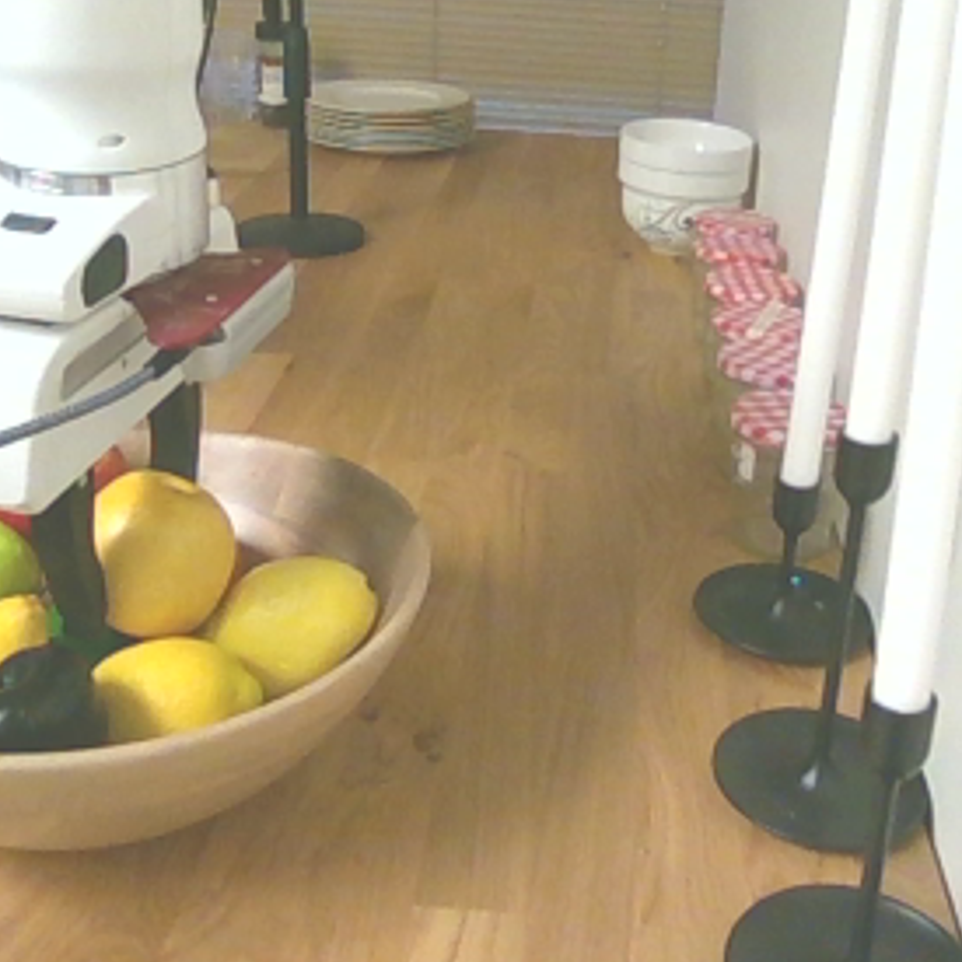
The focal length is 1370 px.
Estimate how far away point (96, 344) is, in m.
0.56
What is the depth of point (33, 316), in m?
0.51
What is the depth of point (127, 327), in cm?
58.7
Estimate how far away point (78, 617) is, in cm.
60.4
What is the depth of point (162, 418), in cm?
66.5
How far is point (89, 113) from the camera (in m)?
0.53
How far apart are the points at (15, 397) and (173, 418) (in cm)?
15.7
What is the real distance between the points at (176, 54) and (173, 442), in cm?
21.5
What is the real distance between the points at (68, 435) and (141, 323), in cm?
6.8
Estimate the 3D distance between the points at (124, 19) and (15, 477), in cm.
17.8
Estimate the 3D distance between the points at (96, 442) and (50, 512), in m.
0.04
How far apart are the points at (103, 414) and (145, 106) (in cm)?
13.2
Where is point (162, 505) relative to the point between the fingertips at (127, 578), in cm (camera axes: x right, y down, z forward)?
0.9, -3.0, 3.0
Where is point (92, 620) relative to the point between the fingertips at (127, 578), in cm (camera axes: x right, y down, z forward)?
-0.2, 0.9, -4.8
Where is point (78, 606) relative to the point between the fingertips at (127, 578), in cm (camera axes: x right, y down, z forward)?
-0.6, 0.1, -5.4
